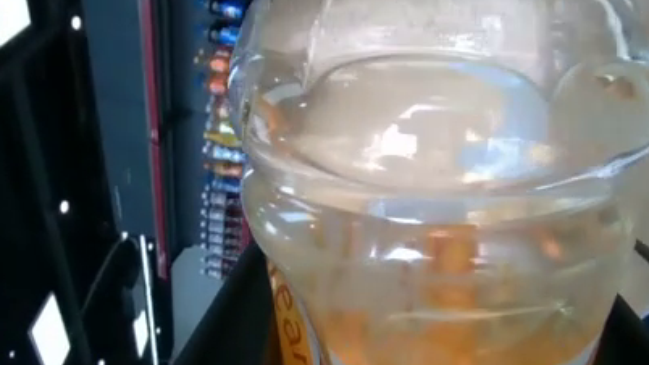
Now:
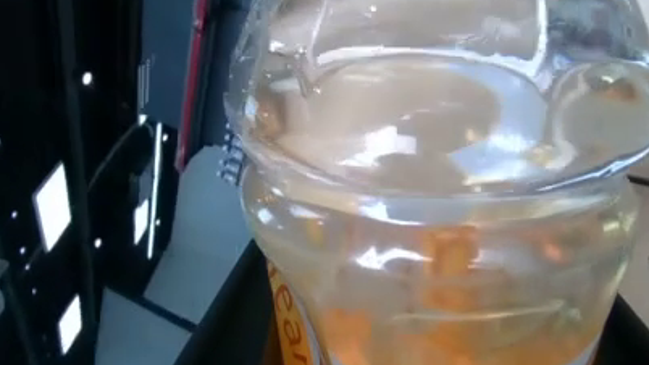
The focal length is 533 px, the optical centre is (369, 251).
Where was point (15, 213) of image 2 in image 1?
[12, 353]
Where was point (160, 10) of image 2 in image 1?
[117, 131]
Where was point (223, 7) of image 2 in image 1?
[176, 115]
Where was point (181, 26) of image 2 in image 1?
[139, 141]
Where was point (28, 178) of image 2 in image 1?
[20, 314]
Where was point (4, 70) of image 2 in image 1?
out of view
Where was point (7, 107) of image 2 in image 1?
out of view
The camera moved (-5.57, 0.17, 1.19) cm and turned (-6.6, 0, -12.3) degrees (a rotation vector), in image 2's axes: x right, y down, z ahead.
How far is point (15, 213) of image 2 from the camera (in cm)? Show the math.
Same point in image 1: (12, 353)
Lens distortion: small
With the camera's turn undone = (12, 353) rotated by (6.6, 0, 12.3) degrees = (8, 214)
Disparity in x = 8 − 15 = -7 px, too small to triangulate
Estimated depth ≈ 351.3 cm
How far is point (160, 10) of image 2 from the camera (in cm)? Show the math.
Same point in image 1: (117, 131)
Lens distortion: small
With the camera's turn undone = (117, 131) rotated by (6.6, 0, 12.3) degrees = (146, 11)
Disparity in x = 146 − 160 = -14 px
Pixels from centre = 146 − 369 = -223 px
Depth = (focal length × move right − pixels from centre × move ahead) ÷ disparity = (533 × (-5.57) − (-223) × 1.19) ÷ (-14) = (-2968.81 − (-265.37)) ÷ (-14) = -2703.44 ÷ (-14) = 193.1 cm
